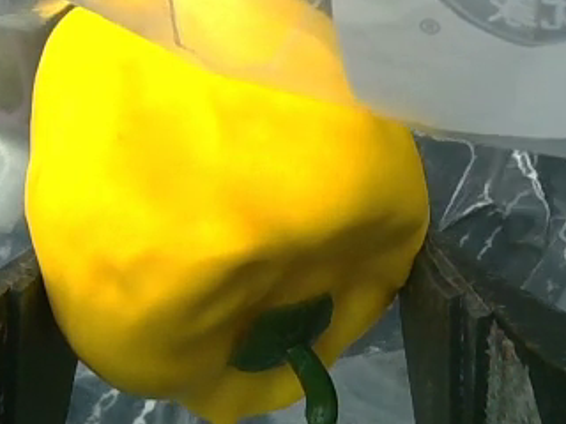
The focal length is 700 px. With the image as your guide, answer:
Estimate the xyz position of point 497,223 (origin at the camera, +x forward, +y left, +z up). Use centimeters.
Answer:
(34.5, -10.6, -0.5)

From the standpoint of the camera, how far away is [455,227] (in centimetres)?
35.9

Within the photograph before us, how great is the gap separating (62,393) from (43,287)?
0.021 m

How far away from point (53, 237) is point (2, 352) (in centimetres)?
2.1

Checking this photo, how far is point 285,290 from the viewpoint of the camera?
0.110 meters

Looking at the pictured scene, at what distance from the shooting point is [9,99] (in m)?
0.316

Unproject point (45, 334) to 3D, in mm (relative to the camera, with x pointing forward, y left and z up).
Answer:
(111, 37, -19)

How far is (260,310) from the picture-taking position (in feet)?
0.366

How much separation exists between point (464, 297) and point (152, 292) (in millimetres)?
45

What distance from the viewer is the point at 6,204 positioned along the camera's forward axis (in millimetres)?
348

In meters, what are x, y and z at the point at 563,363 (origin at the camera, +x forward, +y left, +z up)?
(0.075, -0.030, -0.016)

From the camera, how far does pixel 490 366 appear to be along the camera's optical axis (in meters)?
0.089

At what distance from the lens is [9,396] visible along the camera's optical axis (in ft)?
0.312

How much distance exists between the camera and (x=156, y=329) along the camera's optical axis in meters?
0.102

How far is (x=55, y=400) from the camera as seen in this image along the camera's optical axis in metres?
0.117
